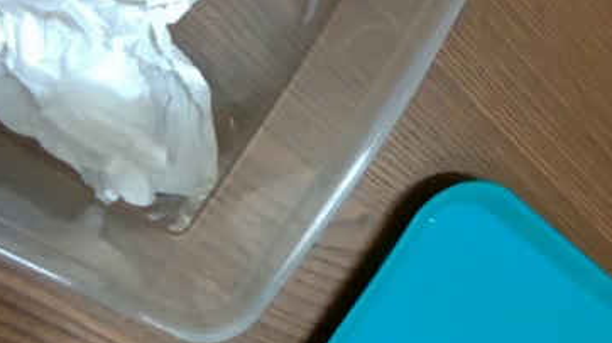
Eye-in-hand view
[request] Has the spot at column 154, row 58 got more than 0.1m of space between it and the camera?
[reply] yes
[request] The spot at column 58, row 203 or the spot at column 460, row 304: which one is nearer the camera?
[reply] spot at column 58, row 203
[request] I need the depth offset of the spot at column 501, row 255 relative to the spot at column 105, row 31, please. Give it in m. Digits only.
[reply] 0.126
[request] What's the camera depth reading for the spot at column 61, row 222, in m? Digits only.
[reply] 0.254
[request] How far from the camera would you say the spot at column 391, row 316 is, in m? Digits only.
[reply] 0.312
